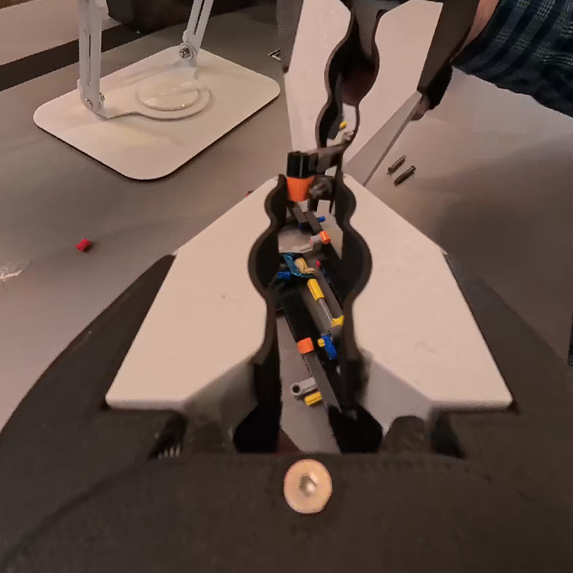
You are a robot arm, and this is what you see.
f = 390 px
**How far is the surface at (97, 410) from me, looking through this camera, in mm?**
Depth: 69 millimetres.

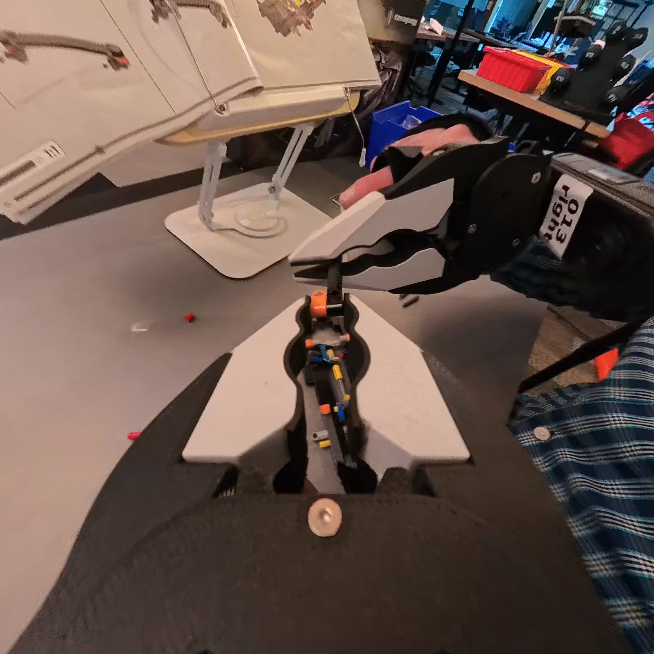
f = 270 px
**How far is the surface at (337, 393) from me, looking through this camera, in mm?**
Depth: 291 millimetres.

